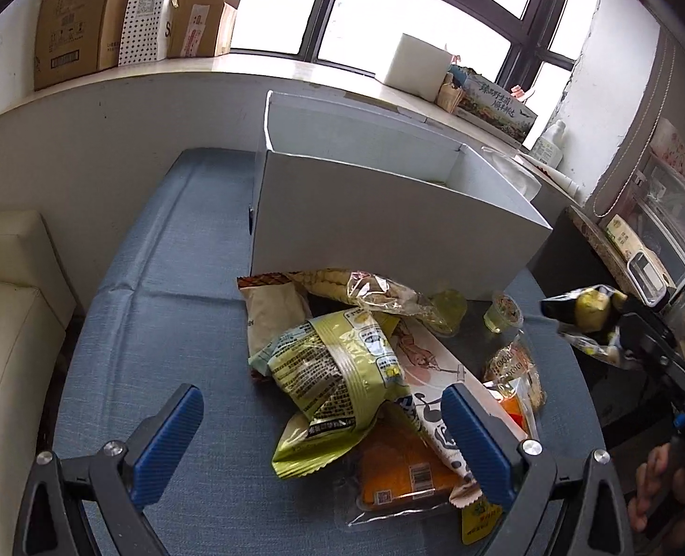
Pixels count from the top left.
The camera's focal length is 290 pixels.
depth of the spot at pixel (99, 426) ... 115mm
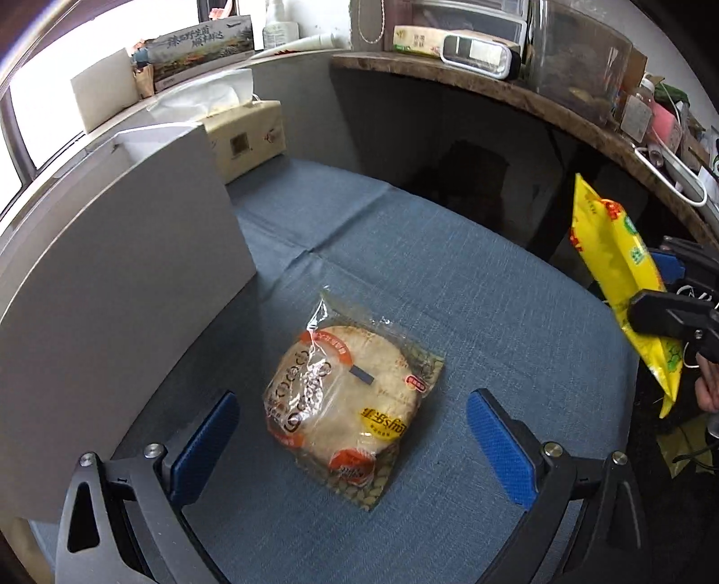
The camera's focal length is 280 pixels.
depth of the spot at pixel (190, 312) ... 155mm
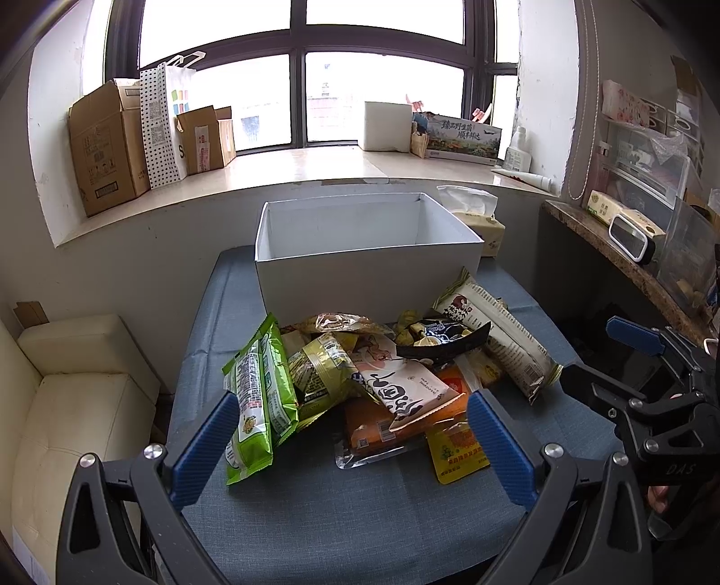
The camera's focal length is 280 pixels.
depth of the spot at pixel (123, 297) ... 554mm
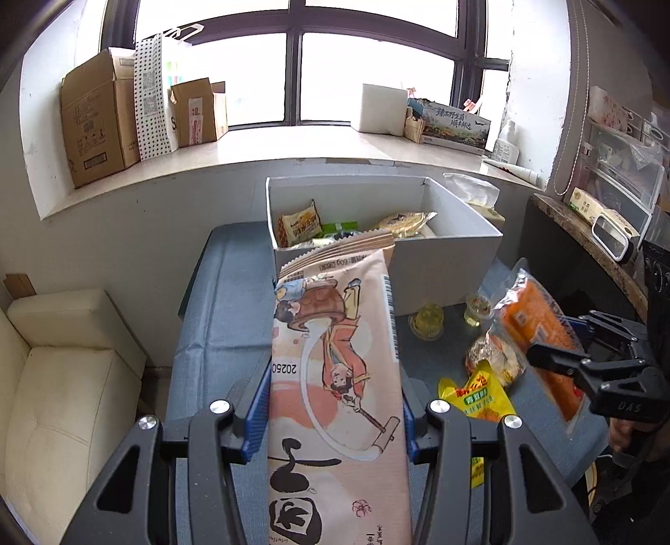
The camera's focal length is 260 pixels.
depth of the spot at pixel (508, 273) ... 421mm
